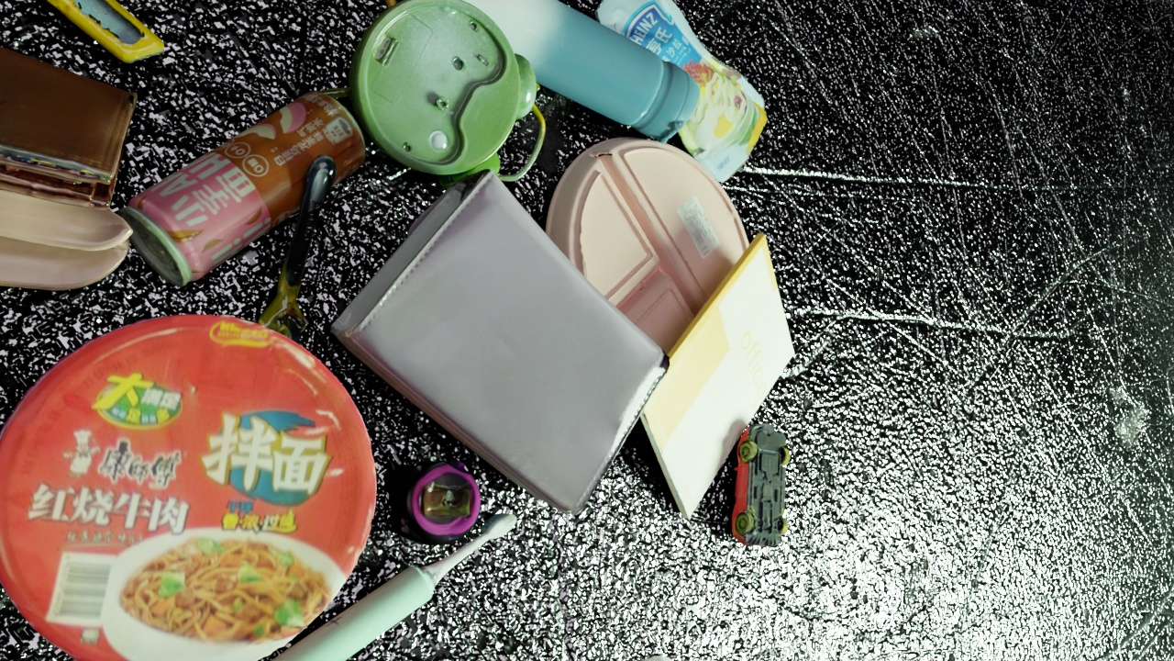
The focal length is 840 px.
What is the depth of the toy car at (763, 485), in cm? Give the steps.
Endpoints: (762, 423), (758, 545)
Real span ~ 10.7 cm
Span in the image = sqrt((762 - 758)**2 + (545 - 423)**2) = 122 px
Distance = focal length * real span / span in the image = 840 * 10.7 / 122 = 73.7 cm
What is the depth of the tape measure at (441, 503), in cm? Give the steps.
Endpoints: (390, 502), (481, 502)
Real span ~ 6.1 cm
Span in the image = 481 - 390 = 91 px
Distance = focal length * real span / span in the image = 840 * 6.1 / 91 = 56.3 cm
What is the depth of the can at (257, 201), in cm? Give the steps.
Endpoints: (140, 254), (356, 121)
Real span ~ 15.8 cm
Span in the image = sqrt((356 - 140)**2 + (254 - 121)**2) = 254 px
Distance = focal length * real span / span in the image = 840 * 15.8 / 254 = 52.3 cm
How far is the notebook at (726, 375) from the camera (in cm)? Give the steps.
Endpoints: (764, 235), (685, 516)
Real span ~ 24.7 cm
Span in the image = sqrt((764 - 685)**2 + (516 - 235)**2) = 292 px
Distance = focal length * real span / span in the image = 840 * 24.7 / 292 = 71.1 cm
